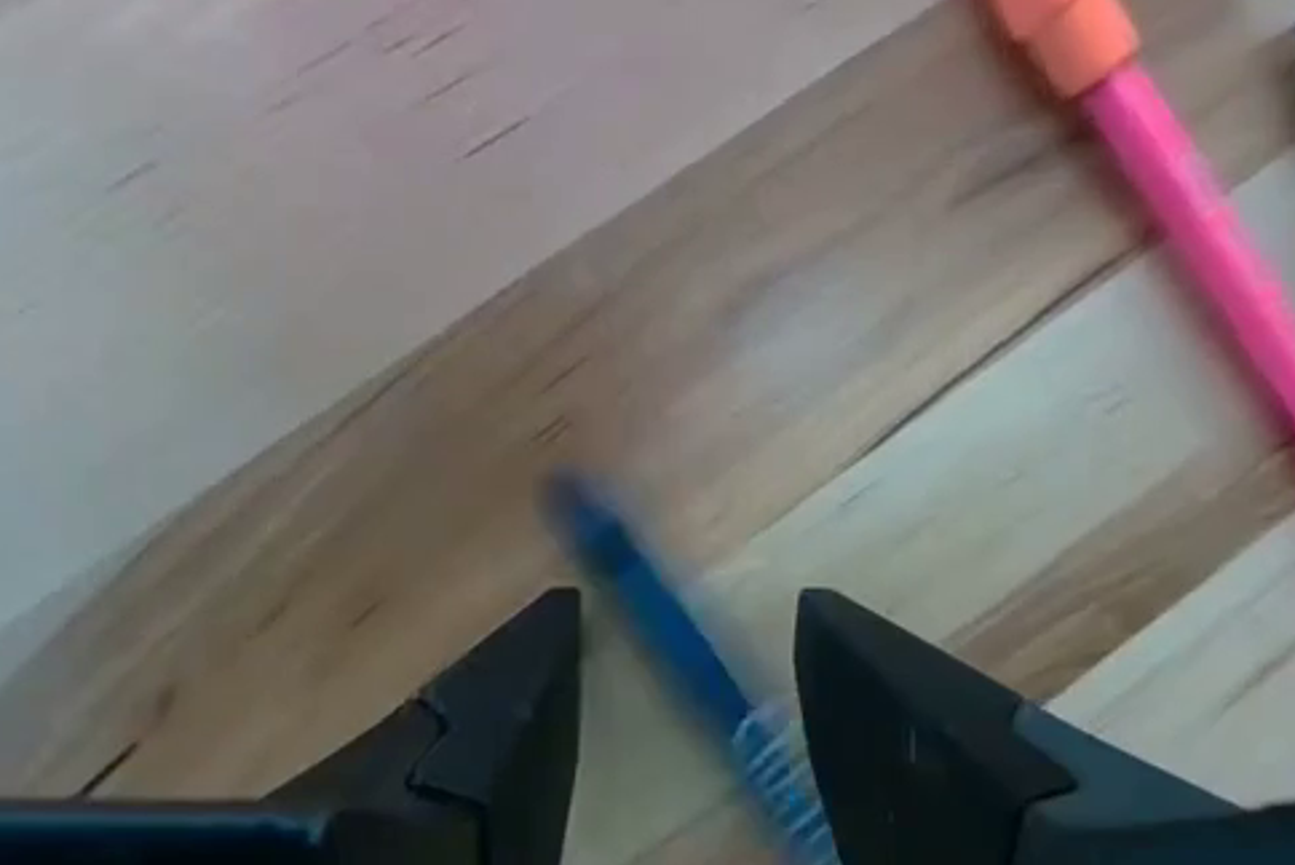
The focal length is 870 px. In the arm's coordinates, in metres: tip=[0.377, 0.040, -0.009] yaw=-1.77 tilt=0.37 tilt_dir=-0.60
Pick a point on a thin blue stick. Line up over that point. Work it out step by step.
Thin blue stick: at (670, 638)
Where the gripper would land: (699, 629)
Offset right in the image ≈ -0.004 m
Offset up in the image ≈ -0.002 m
Image right, in the arm's axes = (cos(yaw), sin(yaw)) = (cos(-1.77), sin(-1.77)) = (-0.198, -0.980)
Image up, in the arm's axes = (-sin(yaw), cos(yaw)) = (0.980, -0.198)
Move = offset right · image right + offset up · image up = -0.004 · (-0.198, -0.980) + (-0.002) · (0.980, -0.198) = (-0.001, 0.004) m
Target = tip + move = (0.377, 0.040) + (-0.001, 0.004) = (0.376, 0.044) m
Distance to move = √((-0.001)² + 0.004²) = 0.004 m
Lined up before moving (within 0.02 m)? 0.004 < 0.02, so yes
